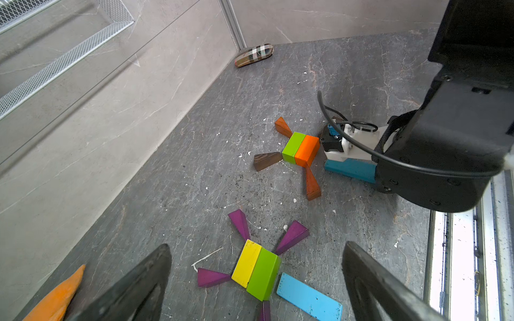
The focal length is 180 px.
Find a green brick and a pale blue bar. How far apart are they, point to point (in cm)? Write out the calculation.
Green brick: pixel (263, 278), depth ≈ 26.8 cm
Pale blue bar: pixel (325, 309), depth ≈ 23.8 cm
Difference in the image plane ≈ 8.4 cm
Depth difference = 26.8 − 23.8 = 3.0 cm
Distance = √(difference in the image plane² + depth difference²) = √(8.4² + 3.0²) = 8.9 cm
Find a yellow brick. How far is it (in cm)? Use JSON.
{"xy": [245, 265], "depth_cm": 28.5}
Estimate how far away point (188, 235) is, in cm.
38.3
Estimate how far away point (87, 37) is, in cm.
44.8
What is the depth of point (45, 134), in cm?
41.8
